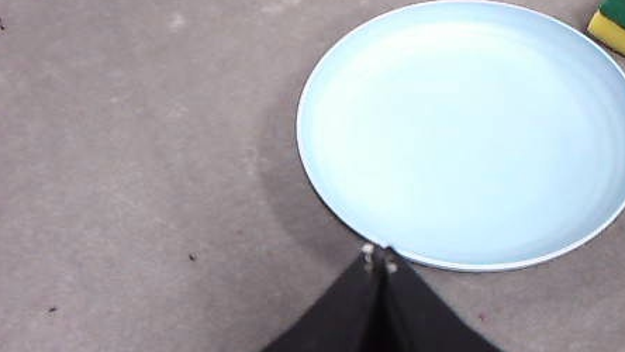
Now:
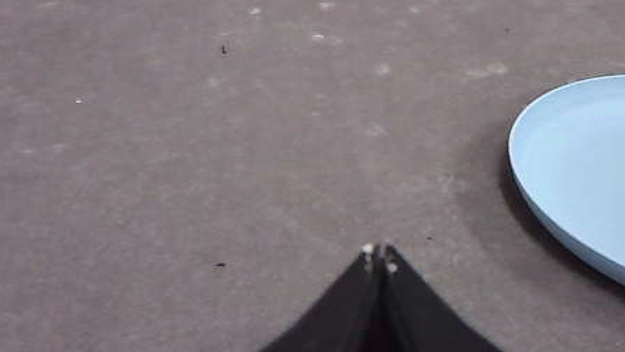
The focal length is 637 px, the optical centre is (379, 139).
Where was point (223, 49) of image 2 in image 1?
[0, 24]
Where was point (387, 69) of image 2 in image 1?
[182, 19]
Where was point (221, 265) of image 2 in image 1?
[54, 310]
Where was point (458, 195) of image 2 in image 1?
[263, 175]
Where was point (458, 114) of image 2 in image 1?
[257, 70]
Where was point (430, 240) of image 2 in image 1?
[239, 234]
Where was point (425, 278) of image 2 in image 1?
[239, 277]
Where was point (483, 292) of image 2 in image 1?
[288, 279]
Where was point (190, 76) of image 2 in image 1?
out of view
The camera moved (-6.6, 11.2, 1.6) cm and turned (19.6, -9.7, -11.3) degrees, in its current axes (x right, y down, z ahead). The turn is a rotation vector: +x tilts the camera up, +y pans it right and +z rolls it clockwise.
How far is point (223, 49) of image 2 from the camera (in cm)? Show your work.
In image 1: (0, 24)
Lens distortion: small
With the camera's turn undone = (0, 24) rotated by (-19.6, 9.7, 11.3) degrees = (145, 188)
Shift in y = 188 - 49 = 139 px
Pixels from centre = 188 - 139 = 49 px
Depth = (focal length × move down - pixels from centre × move ahead) / shift = (637 × 11.2 - 49 × 1.6) / 139 = (7134.4 - 78.4) / 139 = 7056 / 139 = 50.8 cm
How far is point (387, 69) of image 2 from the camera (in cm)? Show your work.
In image 1: (182, 19)
Lens distortion: small
With the camera's turn undone = (182, 19) rotated by (-19.6, 9.7, 11.3) degrees = (302, 214)
Shift in y = 214 - 69 = 145 px
Pixels from centre = 214 - 139 = 75 px
Depth = (focal length × move down - pixels from centre × move ahead) / shift = (637 × 11.2 - 75 × 1.6) / 145 = (7134.4 - 120) / 145 = 7014.4 / 145 = 48.4 cm
